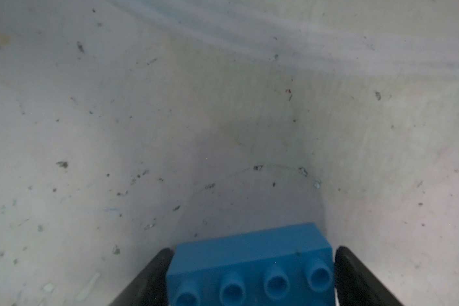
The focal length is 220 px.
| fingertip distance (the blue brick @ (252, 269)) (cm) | 1.4 |
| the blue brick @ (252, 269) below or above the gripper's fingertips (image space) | below |
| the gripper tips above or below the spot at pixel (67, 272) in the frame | above |
